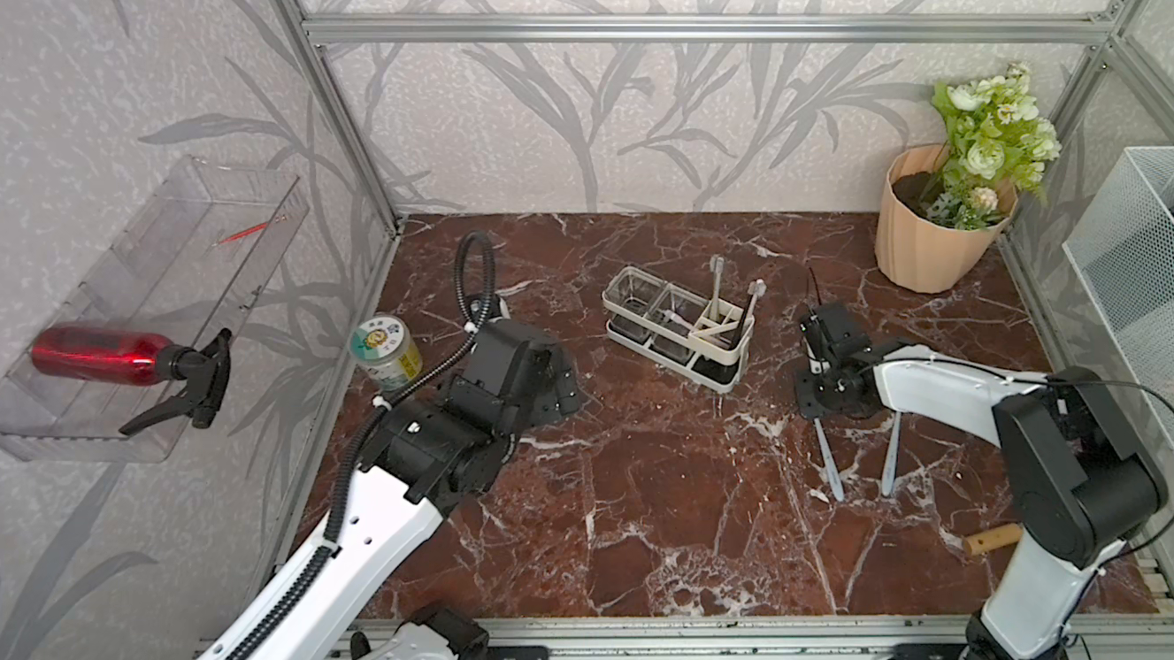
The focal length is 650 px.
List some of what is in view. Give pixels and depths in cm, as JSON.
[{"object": "green white artificial flowers", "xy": [1001, 149], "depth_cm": 93.4}, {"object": "red spray bottle", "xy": [86, 353], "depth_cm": 56.7}, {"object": "aluminium frame", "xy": [1128, 71], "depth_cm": 94.8}, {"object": "beige ribbed flower pot", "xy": [916, 250], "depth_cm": 102.5}, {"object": "small green tin can", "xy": [383, 348], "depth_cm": 95.1}]
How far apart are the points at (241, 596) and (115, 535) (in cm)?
23.0
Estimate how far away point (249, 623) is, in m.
0.413
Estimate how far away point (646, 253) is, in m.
1.188
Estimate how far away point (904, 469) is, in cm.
91.8
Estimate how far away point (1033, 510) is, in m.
0.511
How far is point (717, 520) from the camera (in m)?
0.875
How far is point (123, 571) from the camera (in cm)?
68.0
